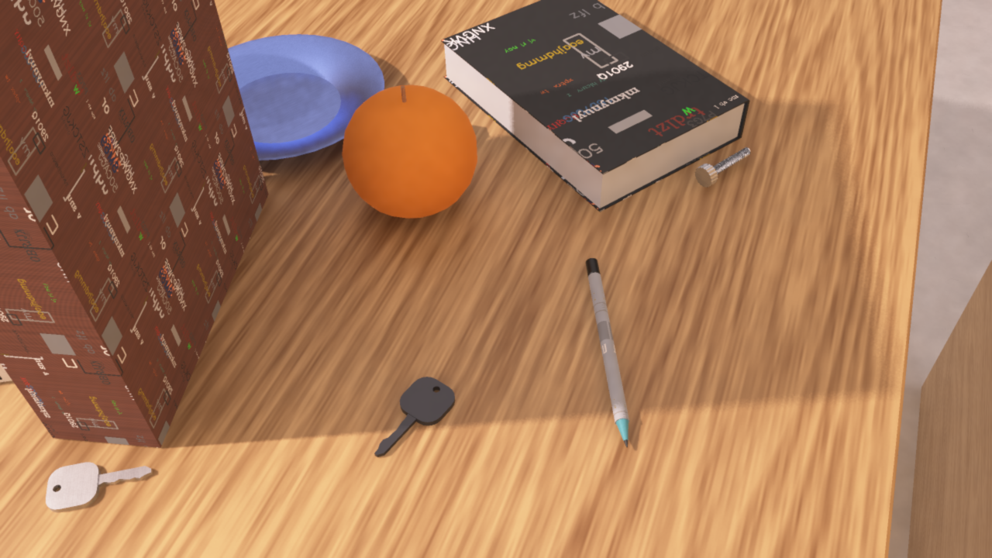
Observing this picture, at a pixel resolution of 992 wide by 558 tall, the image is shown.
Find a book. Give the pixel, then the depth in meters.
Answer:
(594, 96), 0.600 meters

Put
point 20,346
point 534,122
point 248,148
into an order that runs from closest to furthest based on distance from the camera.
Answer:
point 20,346 < point 248,148 < point 534,122

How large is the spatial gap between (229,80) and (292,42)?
18.4 centimetres

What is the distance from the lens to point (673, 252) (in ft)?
1.788

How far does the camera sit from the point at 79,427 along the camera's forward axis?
0.453 metres

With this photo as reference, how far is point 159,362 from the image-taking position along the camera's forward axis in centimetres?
45.0

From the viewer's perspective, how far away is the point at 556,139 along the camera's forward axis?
1.897 ft

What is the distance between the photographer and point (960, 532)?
0.932 metres

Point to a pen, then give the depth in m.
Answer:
[607, 349], 0.487 m

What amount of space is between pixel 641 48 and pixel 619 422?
300 millimetres

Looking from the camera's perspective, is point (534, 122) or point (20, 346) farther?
point (534, 122)

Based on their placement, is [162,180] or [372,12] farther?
[372,12]

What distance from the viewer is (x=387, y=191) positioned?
1.726 ft

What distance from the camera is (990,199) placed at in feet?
5.087

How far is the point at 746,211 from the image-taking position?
0.568 metres

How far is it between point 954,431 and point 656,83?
0.696 m

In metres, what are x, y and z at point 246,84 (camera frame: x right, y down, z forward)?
(-0.185, -0.144, 0.666)

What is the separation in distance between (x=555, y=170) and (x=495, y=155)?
4.3 cm

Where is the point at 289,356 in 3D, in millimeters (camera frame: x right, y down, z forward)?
(-114, 43, 497)
